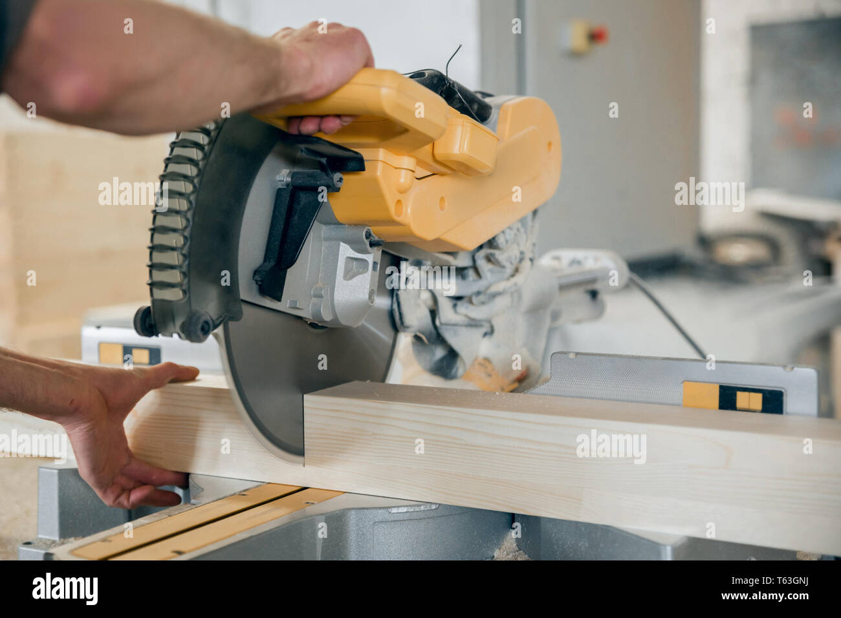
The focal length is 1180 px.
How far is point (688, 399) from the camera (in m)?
0.962
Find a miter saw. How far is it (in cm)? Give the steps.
Pixel: (367, 246)
Endpoints: (151, 273), (612, 253)
Size in the image = √((612 - 151)² + (273 - 253)²) = 461 px
True size ≈ 35.8 cm
Depth = focal length · true size / size in the image = 1180 · 35.8 / 461 = 91.6 cm
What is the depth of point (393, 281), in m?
1.081
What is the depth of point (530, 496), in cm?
89.4
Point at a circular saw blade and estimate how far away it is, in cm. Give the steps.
Pixel: (288, 339)
Endpoints: (268, 127), (300, 460)
Size in the image = √((300 - 268)² + (460 - 127)²) = 335 px
True size ≈ 26.9 cm
Depth = focal length · true size / size in the image = 1180 · 26.9 / 335 = 94.8 cm
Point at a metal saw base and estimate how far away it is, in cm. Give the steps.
Pixel: (354, 531)
Endpoints: (42, 513), (790, 554)
Size in the image = √((790 - 42)² + (554 - 513)²) = 749 px
True size ≈ 58.5 cm
Depth = focal length · true size / size in the image = 1180 · 58.5 / 749 = 92.2 cm
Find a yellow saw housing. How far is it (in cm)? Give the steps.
Pixel: (435, 161)
Endpoints: (258, 116), (556, 187)
Size in the image = √((556 - 258)² + (187 - 116)²) = 306 px
True size ≈ 23.4 cm
Depth = focal length · true size / size in the image = 1180 · 23.4 / 306 = 90.2 cm
